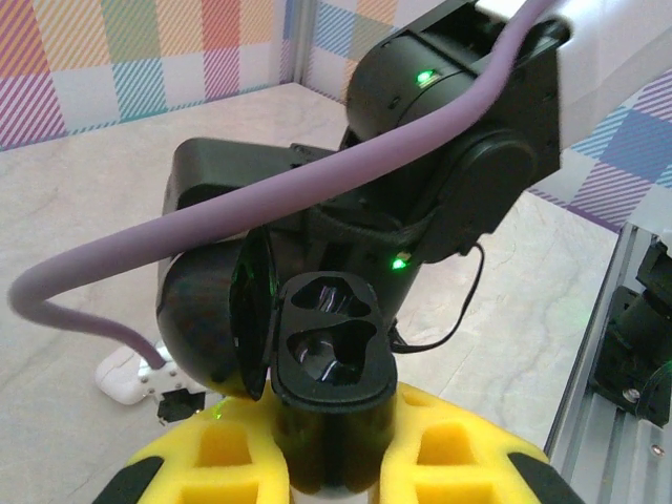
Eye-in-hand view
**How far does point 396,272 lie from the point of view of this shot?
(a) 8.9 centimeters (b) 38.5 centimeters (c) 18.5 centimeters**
c

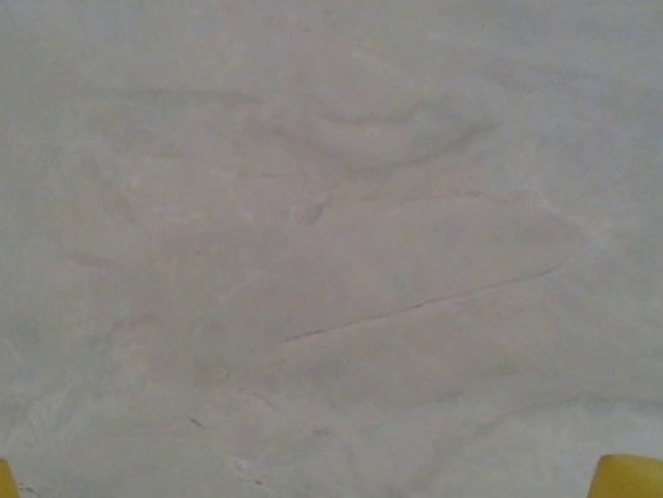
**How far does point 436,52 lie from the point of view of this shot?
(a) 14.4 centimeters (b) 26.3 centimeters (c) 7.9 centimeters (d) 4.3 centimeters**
b

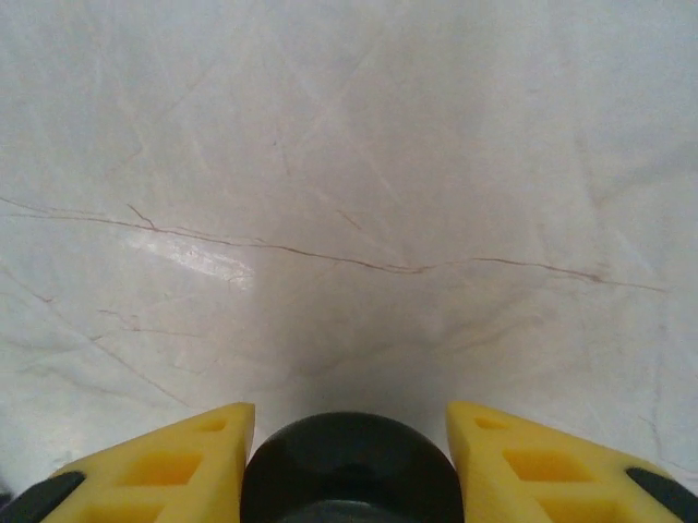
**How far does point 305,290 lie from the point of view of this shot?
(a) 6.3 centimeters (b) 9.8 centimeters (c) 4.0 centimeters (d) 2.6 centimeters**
b

